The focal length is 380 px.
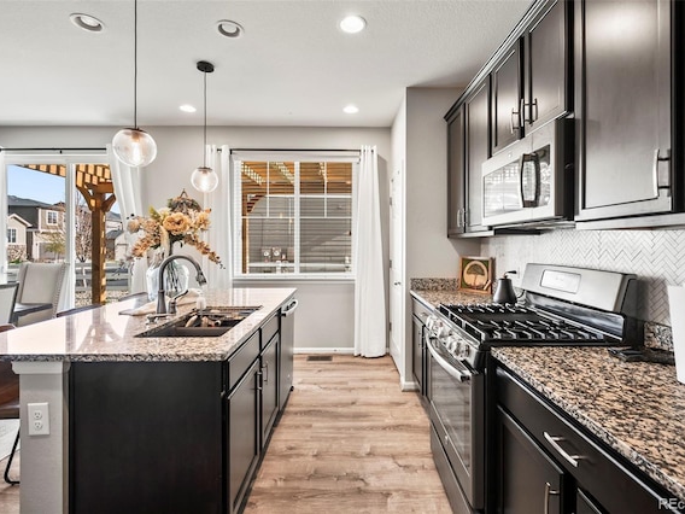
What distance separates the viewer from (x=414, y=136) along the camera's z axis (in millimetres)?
3425

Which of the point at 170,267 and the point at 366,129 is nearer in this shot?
the point at 170,267

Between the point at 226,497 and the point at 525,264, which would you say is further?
the point at 525,264

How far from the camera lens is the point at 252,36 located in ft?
8.58

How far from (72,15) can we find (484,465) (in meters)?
3.39

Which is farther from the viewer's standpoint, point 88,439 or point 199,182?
point 199,182

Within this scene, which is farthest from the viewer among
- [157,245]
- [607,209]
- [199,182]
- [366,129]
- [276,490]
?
[366,129]

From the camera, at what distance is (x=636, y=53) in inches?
45.3

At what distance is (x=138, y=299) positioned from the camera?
2.96m

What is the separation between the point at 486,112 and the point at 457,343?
158 centimetres

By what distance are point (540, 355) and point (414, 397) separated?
2.10 meters

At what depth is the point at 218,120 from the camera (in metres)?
4.32

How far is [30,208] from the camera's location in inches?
188

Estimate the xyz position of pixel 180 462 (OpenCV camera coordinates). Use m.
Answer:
(-0.63, 0.80, 1.47)

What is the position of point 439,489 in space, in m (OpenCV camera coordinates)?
(0.53, 1.25, 2.02)

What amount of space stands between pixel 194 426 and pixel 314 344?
124 inches

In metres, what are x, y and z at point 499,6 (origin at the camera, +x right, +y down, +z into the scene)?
(0.97, -1.53, 2.28)

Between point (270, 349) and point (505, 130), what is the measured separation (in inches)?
76.3

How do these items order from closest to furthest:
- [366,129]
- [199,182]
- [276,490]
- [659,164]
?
[659,164] → [276,490] → [199,182] → [366,129]

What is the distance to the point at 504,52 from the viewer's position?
6.98 feet

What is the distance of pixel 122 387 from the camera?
58.0 inches

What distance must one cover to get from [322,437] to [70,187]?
439 centimetres

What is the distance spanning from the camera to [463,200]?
115 inches
